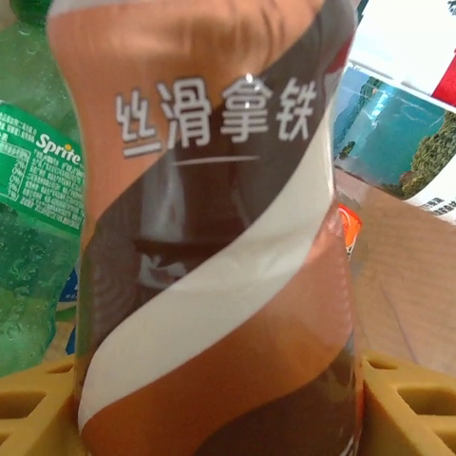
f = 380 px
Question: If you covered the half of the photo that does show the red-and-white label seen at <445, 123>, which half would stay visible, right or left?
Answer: left

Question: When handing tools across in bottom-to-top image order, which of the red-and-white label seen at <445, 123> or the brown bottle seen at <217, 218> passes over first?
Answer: the brown bottle

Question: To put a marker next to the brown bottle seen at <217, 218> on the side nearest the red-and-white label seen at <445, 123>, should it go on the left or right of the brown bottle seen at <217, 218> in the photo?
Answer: right

